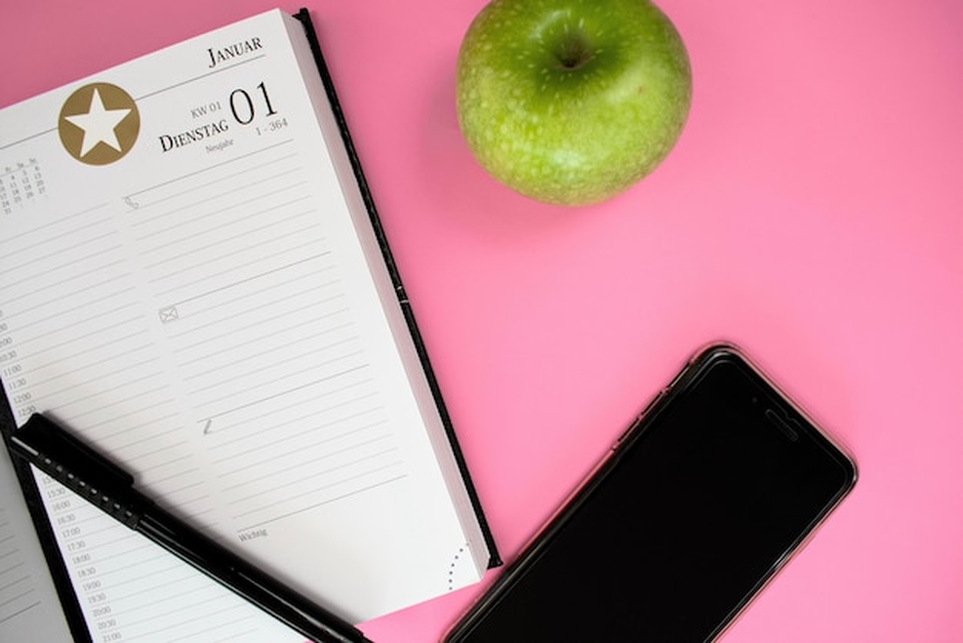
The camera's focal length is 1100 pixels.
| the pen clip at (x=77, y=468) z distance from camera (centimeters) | 38 |
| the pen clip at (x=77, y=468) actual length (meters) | 0.05 |
